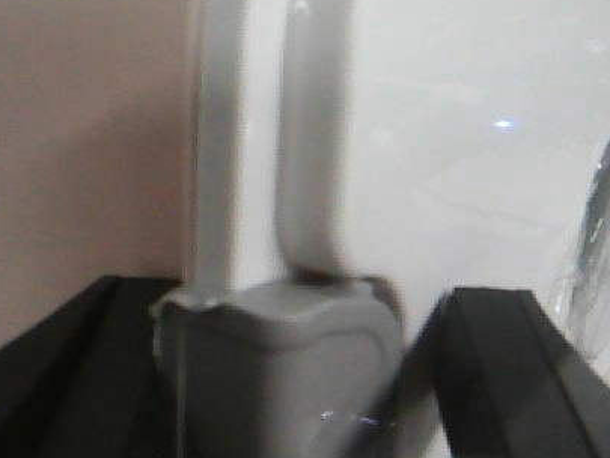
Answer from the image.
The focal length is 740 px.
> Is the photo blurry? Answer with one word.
Yes
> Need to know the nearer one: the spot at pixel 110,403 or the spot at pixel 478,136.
the spot at pixel 110,403
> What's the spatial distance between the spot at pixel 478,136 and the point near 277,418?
0.055 meters
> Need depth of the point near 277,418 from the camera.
0.092 meters
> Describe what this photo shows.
This is a blurry close-up of a pale, glossy surface with a raised vertical edge running down it. A plain brownish area fills the left side. Dark gripper parts reach in at the bottom, around a grey object with a rounded top edge.
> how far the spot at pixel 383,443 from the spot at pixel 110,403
0.042 meters
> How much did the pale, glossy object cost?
The photo can't tell me that.
